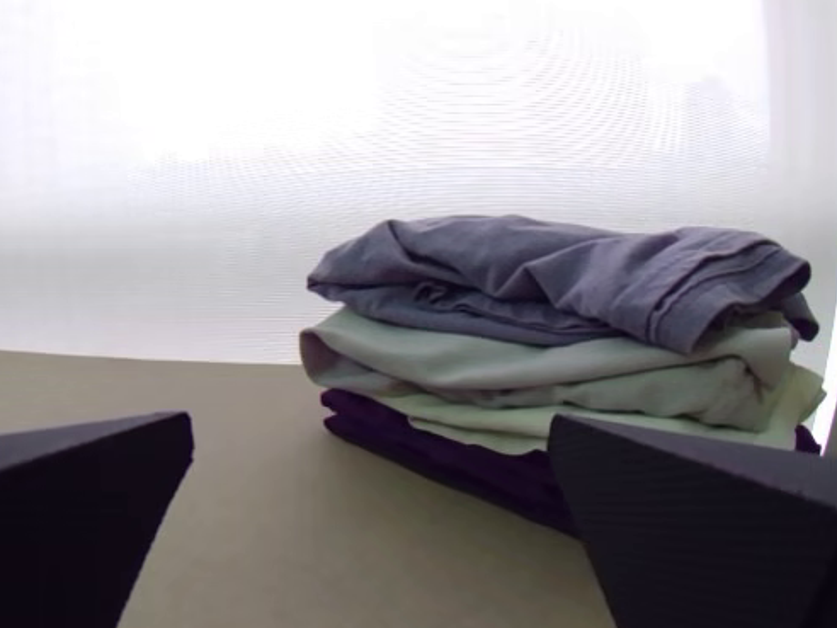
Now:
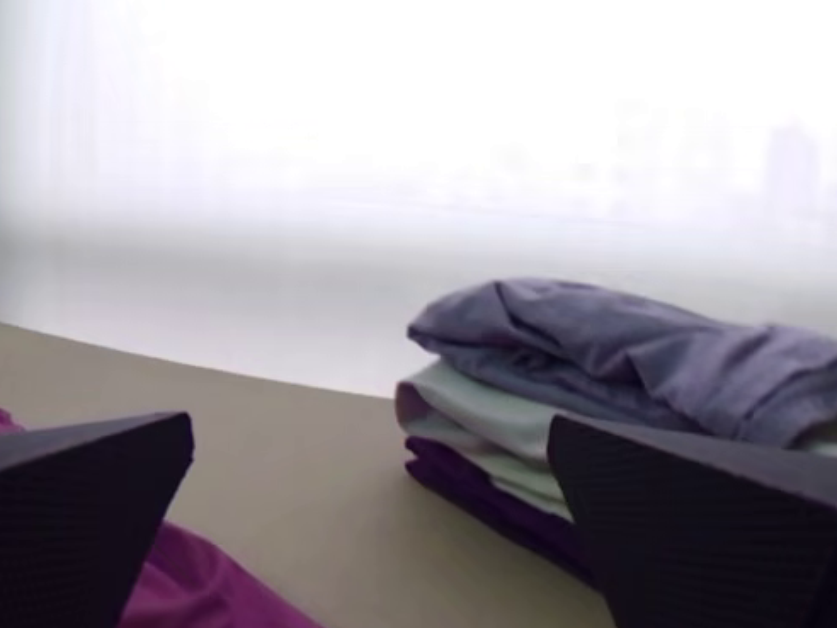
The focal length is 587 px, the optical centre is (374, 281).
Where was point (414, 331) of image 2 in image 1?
[313, 281]
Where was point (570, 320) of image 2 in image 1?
[466, 245]
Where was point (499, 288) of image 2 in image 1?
[392, 225]
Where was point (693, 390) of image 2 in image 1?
[597, 291]
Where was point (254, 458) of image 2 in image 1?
hidden
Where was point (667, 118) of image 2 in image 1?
[558, 54]
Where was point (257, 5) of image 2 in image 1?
out of view
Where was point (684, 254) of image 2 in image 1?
[591, 187]
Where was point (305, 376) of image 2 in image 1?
[224, 356]
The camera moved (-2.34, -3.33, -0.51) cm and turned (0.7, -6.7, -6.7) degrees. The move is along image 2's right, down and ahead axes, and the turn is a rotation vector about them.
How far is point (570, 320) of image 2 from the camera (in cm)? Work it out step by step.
Match in image 1: (466, 245)
Lens distortion: too large to triangulate
Depth ≈ 35.6 cm
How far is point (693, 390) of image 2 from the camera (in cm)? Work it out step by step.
Match in image 1: (597, 291)
Lens distortion: too large to triangulate
Depth ≈ 26.7 cm
